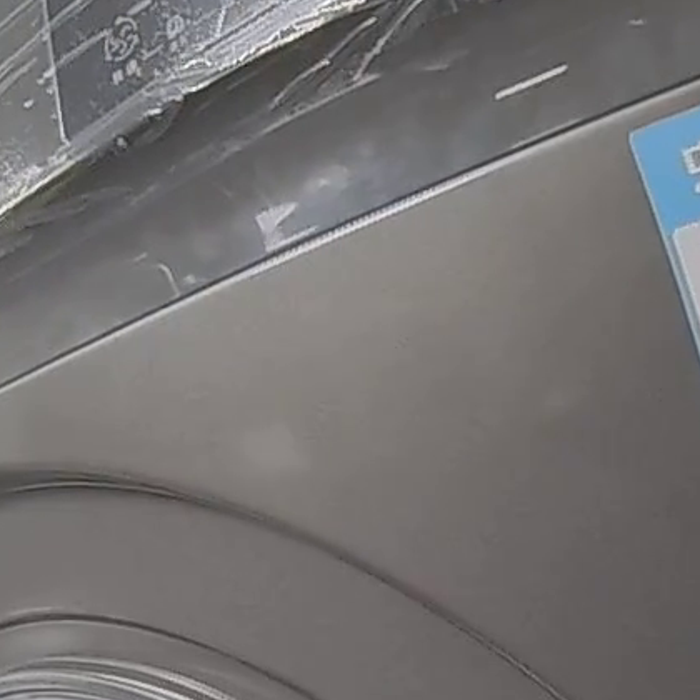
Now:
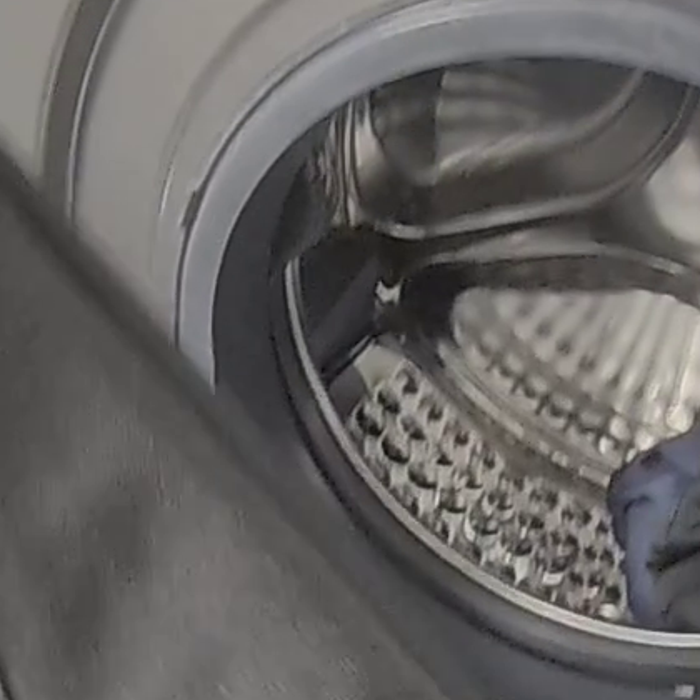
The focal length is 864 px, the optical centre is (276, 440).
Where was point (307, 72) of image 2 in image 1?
[19, 699]
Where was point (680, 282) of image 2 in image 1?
out of view
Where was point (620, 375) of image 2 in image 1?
out of view
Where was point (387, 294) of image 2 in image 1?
out of view
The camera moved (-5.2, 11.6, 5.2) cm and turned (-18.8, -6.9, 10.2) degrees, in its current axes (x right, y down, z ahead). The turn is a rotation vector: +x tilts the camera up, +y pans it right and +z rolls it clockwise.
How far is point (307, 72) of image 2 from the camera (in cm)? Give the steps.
In image 1: (19, 699)
Lens distortion: too large to triangulate
Depth ≈ 25.0 cm
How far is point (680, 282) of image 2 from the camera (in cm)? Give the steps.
In image 1: out of view, so can't triangulate
Depth ≈ 50.2 cm
